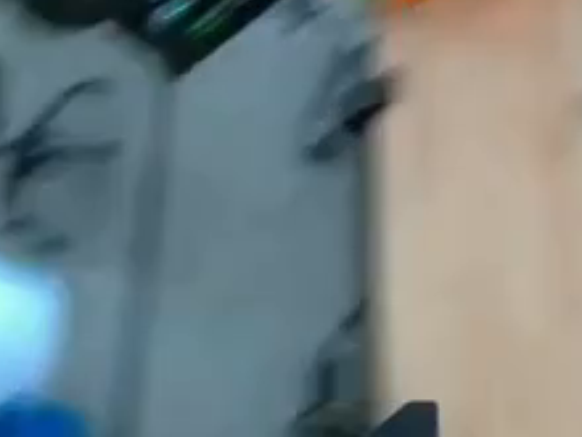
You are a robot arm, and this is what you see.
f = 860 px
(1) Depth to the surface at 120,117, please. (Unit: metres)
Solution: 3.242
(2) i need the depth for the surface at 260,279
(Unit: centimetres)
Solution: 219.6
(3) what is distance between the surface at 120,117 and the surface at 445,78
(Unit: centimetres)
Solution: 276.9
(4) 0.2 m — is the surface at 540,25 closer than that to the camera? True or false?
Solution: false
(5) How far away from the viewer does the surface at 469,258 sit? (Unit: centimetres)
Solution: 49.3
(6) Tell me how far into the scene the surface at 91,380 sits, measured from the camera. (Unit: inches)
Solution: 107.7
